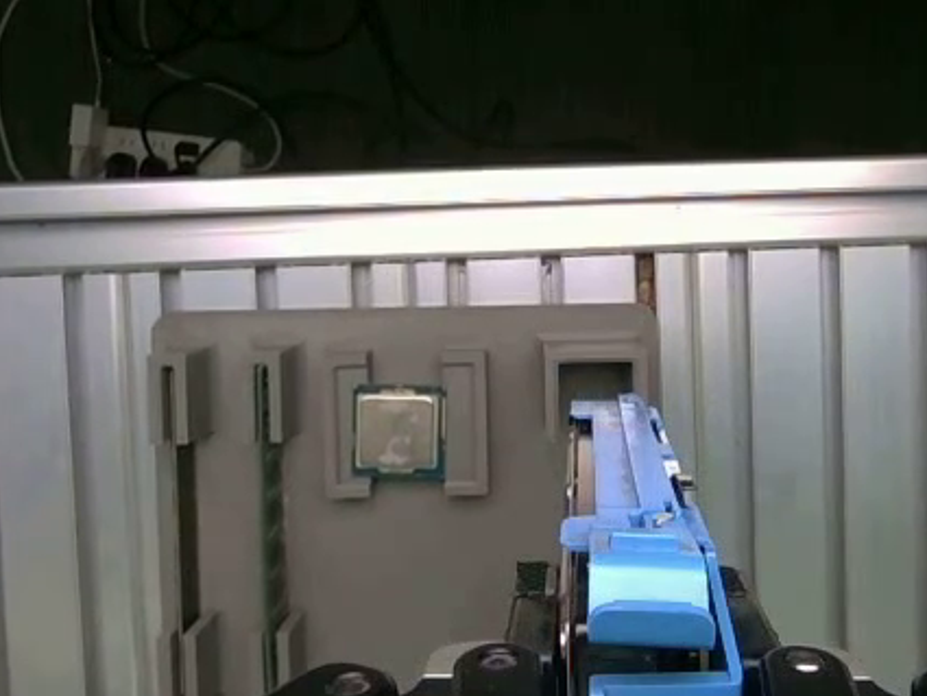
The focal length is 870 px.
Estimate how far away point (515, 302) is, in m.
0.365
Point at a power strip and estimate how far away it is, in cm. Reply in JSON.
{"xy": [136, 145], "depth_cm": 116.4}
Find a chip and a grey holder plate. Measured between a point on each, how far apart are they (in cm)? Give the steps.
Chip: pixel (400, 437), depth: about 34.6 cm
Grey holder plate: pixel (400, 598), depth: about 35.9 cm
Offset in the image plane: about 7.1 cm
Depth offset = 35.9 - 34.6 = 1.3 cm
Straight-line distance = sqrt(offset in the image plane^2 + depth offset^2) = sqrt(7.1^2 + 1.3^2) = 7.2 cm
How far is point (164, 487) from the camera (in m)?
0.352
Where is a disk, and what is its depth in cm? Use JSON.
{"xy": [631, 487], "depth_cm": 16.8}
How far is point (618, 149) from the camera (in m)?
1.208
